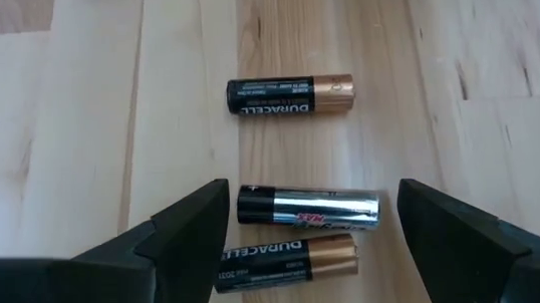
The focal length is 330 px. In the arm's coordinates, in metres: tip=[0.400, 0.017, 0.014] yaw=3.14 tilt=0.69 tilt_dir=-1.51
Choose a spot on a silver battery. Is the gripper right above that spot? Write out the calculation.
Silver battery: pixel (307, 206)
Spot straight below the gripper: (313, 197)
Error right in the picture ≈ -0.002 m
Error up in the picture ≈ -0.003 m
Picture right, in the arm's axes = (cos(yaw), sin(yaw)) = (cos(3.14), sin(3.14)) = (-1.000, 0.002)
Picture up, in the arm's axes = (-sin(yaw), cos(yaw)) = (-0.002, -1.000)
Move = error right × picture right + error up × picture up = -0.002 × (-1.000, 0.002) + (-0.003) × (-0.002, -1.000) = (0.002, 0.003) m
Goal = tip + move = (0.400, 0.017) + (0.002, 0.003) = (0.402, 0.020) m
Length of the move = √(0.002² + 0.003²) = 0.004 m
Lined up (within 0.02 m)? 0.004 < 0.02, so yes
